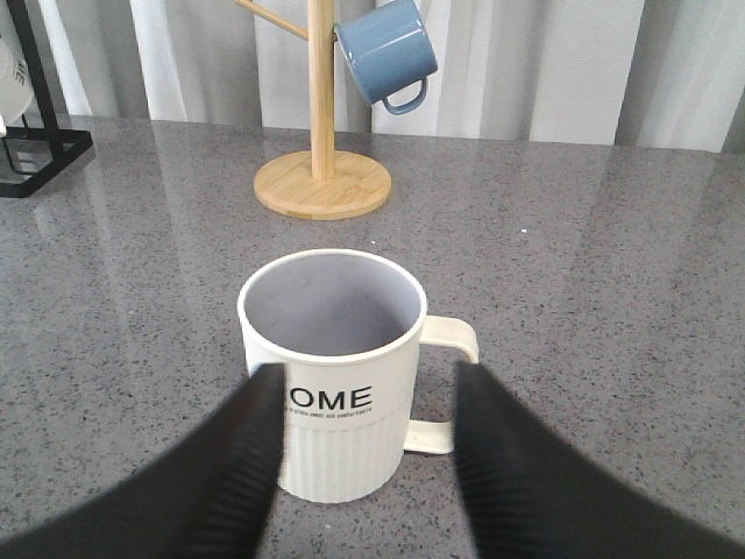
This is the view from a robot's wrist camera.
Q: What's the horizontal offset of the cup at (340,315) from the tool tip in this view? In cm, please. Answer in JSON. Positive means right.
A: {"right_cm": -1.9}
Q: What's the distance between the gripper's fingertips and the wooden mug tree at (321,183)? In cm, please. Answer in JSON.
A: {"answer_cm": 43.8}
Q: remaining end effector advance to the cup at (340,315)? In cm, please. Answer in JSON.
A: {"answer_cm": 17.8}
